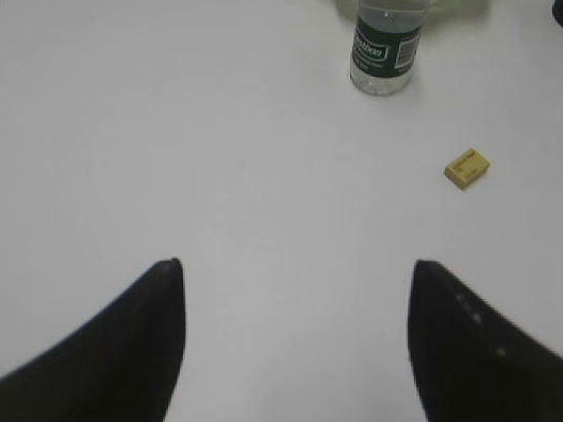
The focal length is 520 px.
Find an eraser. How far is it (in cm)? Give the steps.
Pixel: (467, 168)
Opposite edges: (452, 181), (483, 155)
Size in the image = √((483 - 452)² + (181 - 155)²) = 40 px
True size ≈ 3.6 cm
Depth = focal length · true size / size in the image = 520 · 3.6 / 40 = 46.8 cm
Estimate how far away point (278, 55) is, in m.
0.527
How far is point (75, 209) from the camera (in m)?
0.421
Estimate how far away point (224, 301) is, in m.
0.378
